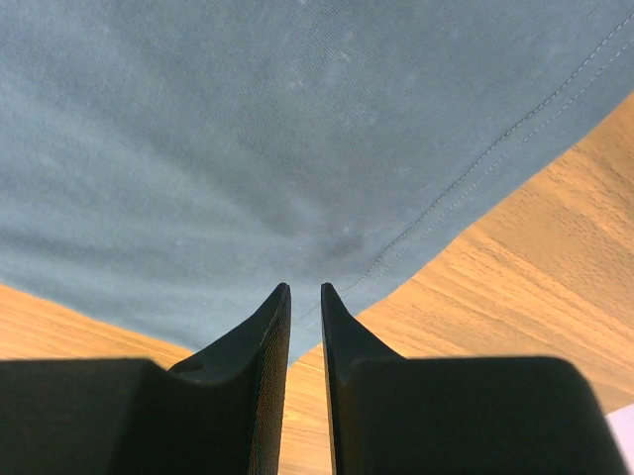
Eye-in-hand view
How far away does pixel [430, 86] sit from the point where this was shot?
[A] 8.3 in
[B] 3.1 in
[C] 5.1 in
[C] 5.1 in
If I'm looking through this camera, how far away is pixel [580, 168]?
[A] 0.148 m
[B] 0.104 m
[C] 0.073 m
[A] 0.148 m
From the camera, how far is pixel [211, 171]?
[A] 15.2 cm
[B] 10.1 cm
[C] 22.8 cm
[A] 15.2 cm
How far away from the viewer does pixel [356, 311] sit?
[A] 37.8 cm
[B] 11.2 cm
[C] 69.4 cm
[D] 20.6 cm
[D] 20.6 cm
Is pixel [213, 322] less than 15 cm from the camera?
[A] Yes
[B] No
[B] No
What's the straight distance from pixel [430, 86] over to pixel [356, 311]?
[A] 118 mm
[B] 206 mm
[A] 118 mm
